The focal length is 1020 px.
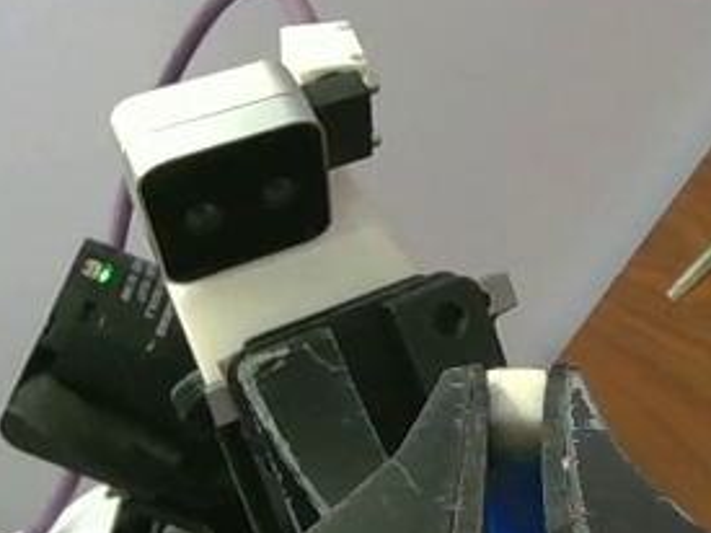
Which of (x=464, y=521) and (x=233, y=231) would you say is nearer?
(x=464, y=521)

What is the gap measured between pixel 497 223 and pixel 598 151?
0.290ft

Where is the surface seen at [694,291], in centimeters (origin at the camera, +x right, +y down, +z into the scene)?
(21.2, 1.5, 61.6)

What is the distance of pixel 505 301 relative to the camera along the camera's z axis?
0.828 feet

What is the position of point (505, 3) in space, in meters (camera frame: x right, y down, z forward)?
(0.099, -0.172, 0.663)

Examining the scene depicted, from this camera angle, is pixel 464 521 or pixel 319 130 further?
pixel 319 130

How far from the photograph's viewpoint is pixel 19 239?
66.6 centimetres

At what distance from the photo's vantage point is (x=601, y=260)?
0.726 metres

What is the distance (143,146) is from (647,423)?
443mm

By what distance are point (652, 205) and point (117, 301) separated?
0.492 metres

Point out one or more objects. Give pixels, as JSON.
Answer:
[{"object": "blue cap", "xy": [515, 521]}]

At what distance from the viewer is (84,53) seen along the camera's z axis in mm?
636

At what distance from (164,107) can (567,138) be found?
20.10 inches

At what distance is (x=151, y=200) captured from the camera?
22.5cm

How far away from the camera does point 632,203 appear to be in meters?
0.716

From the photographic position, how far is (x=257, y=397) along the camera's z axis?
226 mm

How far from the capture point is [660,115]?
70.4cm
